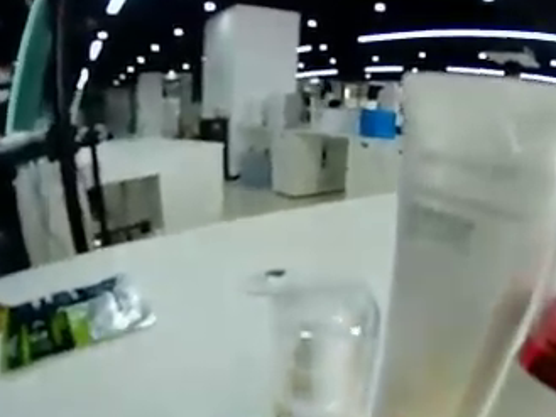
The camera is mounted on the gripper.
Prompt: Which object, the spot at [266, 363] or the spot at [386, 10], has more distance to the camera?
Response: The spot at [386, 10].

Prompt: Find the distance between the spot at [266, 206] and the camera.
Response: 337.1 cm.

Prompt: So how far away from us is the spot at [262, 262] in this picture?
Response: 41.6 cm.

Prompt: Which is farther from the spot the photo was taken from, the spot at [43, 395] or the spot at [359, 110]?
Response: The spot at [359, 110].

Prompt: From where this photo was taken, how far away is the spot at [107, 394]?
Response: 20.1 cm.

